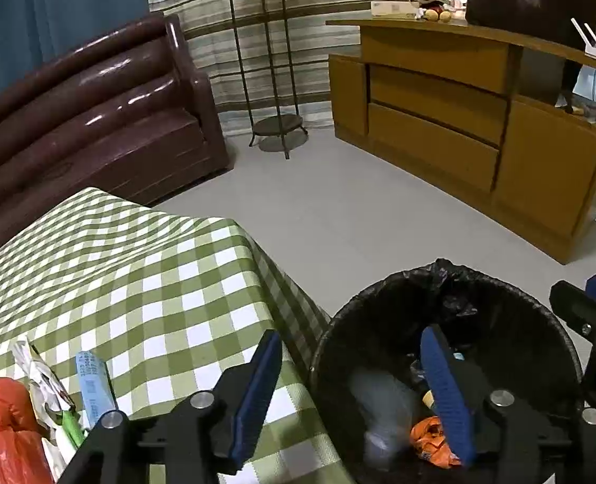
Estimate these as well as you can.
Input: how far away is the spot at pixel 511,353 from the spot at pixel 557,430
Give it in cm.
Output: 23.8 centimetres
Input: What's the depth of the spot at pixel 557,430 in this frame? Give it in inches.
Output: 2.0 inches
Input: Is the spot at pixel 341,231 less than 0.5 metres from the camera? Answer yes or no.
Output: no
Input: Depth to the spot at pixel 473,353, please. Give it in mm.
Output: 282 millimetres
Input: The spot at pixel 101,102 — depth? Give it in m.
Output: 1.549 metres
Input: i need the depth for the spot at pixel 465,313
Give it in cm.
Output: 27.3 centimetres
